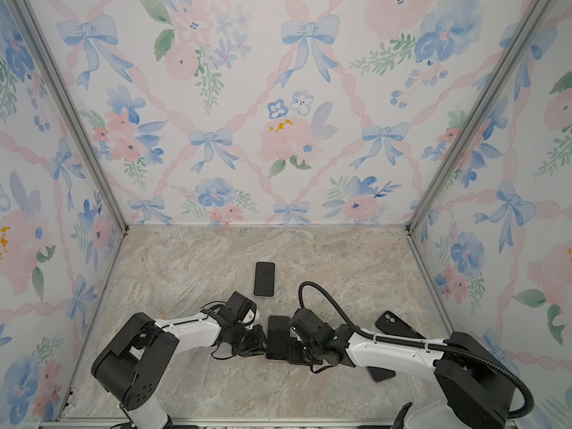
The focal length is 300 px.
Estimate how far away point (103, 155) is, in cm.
101.9
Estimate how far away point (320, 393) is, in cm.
83.6
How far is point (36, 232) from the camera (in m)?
0.753
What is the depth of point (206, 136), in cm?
97.5
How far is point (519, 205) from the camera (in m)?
0.777
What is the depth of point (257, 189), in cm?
113.4
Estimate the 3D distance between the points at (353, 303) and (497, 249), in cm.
42.3
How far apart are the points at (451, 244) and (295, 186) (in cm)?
57.5
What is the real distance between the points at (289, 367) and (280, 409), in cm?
11.7
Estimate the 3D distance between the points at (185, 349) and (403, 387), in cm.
65.6
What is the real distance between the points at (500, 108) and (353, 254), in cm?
59.1
